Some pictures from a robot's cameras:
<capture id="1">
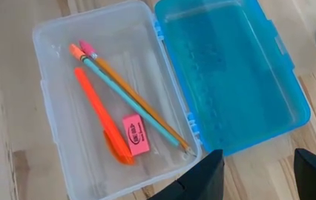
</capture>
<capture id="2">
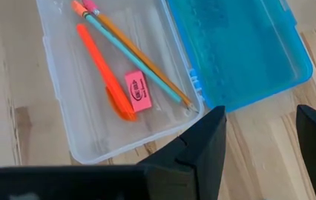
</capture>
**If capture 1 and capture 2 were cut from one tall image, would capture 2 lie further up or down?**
down

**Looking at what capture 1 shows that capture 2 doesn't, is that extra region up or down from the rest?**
up

